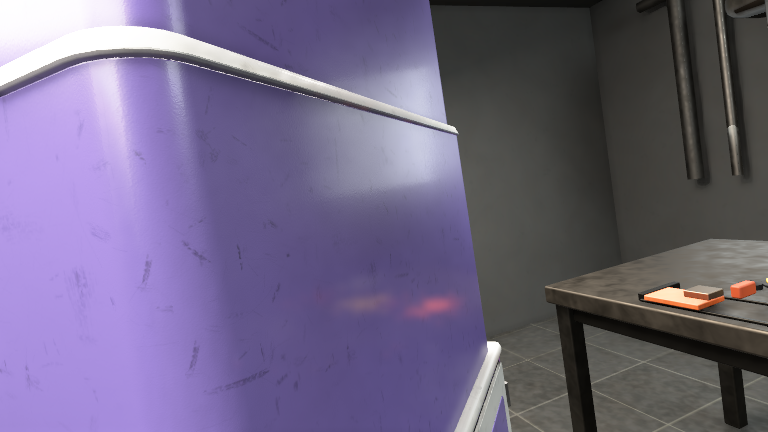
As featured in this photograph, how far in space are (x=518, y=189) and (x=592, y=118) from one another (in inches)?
38.65

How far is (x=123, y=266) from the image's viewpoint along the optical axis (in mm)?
144

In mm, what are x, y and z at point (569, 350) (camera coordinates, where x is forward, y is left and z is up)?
(1427, -627, -455)

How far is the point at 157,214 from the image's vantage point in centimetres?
14.5

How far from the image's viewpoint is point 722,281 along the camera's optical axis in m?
1.219

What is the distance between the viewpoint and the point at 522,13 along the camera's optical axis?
3294 mm

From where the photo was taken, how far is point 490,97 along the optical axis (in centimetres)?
318.1

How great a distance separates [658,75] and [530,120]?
0.940 metres

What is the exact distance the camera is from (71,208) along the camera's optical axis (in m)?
0.150

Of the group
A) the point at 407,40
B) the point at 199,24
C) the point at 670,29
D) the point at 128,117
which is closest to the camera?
the point at 128,117

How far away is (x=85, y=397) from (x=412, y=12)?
0.432 m

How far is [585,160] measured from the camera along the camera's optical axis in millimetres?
3519

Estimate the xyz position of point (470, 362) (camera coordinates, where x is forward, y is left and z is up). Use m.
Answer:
(0.465, -0.095, -0.161)

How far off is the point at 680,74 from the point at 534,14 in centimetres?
114.4

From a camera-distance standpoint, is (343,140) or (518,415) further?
(518,415)

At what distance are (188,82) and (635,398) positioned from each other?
2499 mm

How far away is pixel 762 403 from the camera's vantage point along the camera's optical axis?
6.154ft

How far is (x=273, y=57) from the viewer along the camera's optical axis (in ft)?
0.708

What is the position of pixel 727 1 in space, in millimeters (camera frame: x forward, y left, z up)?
(2135, -1737, 1085)

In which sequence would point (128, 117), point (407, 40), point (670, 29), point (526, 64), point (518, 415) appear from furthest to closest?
point (526, 64) > point (670, 29) > point (518, 415) > point (407, 40) > point (128, 117)

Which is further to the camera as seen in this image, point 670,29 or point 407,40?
point 670,29

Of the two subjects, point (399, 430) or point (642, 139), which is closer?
point (399, 430)

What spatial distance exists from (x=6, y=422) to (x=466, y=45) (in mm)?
3309
